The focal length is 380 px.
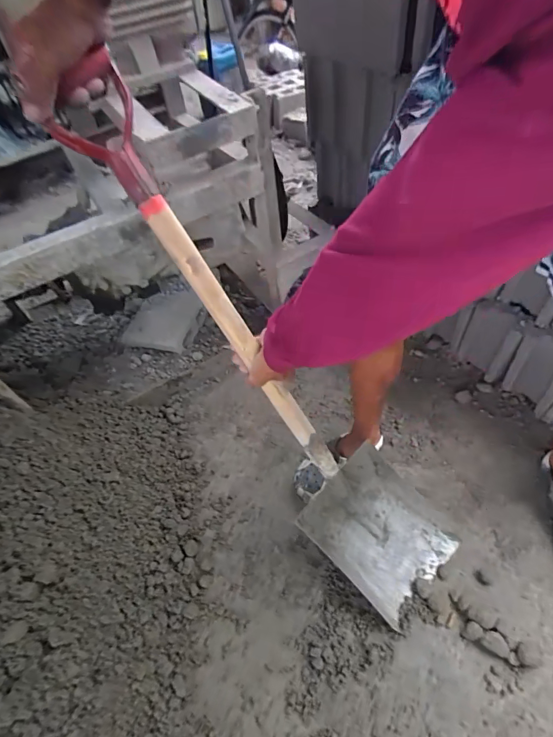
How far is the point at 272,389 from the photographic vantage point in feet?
2.022

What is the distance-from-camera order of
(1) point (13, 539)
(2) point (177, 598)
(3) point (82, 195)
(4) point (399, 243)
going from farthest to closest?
(3) point (82, 195)
(2) point (177, 598)
(1) point (13, 539)
(4) point (399, 243)

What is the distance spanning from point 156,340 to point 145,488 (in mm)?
511

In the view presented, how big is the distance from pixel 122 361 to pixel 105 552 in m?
0.625

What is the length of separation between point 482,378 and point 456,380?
6.6 centimetres

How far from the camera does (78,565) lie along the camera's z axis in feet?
2.338

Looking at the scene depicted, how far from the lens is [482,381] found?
106.8cm

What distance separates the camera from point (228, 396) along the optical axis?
1.130 m

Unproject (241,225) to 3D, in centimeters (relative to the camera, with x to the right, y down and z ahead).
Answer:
(-11.0, -43.7, 117.7)

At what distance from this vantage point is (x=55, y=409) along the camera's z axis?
98.6 centimetres

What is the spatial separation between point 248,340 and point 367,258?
28.4 centimetres

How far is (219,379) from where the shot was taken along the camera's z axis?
3.877 ft

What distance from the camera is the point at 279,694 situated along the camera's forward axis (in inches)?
26.09

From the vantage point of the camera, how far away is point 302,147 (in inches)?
92.16

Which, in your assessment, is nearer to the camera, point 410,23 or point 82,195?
point 410,23

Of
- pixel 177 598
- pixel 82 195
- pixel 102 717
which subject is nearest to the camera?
pixel 102 717

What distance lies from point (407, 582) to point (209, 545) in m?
0.425

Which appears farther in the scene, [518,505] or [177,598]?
[518,505]

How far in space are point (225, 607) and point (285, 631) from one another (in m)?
0.130

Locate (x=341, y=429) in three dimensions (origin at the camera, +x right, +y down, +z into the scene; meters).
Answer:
(0.173, 0.164, 1.010)

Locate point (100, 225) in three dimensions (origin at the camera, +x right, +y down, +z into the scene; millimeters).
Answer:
(-355, -285, 757)

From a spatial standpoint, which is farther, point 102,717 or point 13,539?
point 13,539

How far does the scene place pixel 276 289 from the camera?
44.72 inches
